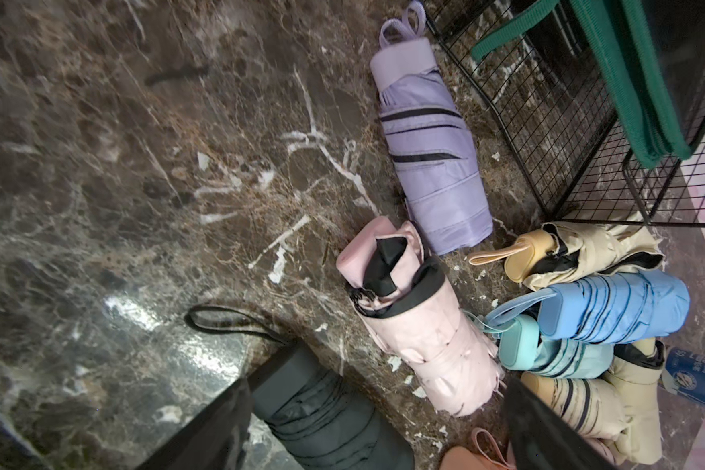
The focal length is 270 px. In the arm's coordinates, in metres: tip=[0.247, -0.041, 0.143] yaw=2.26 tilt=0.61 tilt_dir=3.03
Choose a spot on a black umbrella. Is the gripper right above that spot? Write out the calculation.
Black umbrella: pixel (330, 417)
Where the gripper would land: (302, 298)
Offset right in the picture ≈ 0.012 m
Offset up in the picture ≈ -0.078 m
Picture right, in the arm's axes = (cos(yaw), sin(yaw)) = (cos(2.26), sin(2.26)) = (-0.636, 0.772)
Picture up, in the arm's axes = (-sin(yaw), cos(yaw)) = (-0.772, -0.636)
Move = offset right * picture right + offset up * picture up = 0.012 * (-0.636, 0.772) + (-0.078) * (-0.772, -0.636) = (0.053, 0.059) m
New position = tip + move = (0.247, -0.041) + (0.053, 0.059) = (0.300, 0.018) m
Distance to move = sqrt(0.053^2 + 0.059^2) = 0.079 m
Lined up (within 0.02 m)? 0.079 >= 0.02, so no
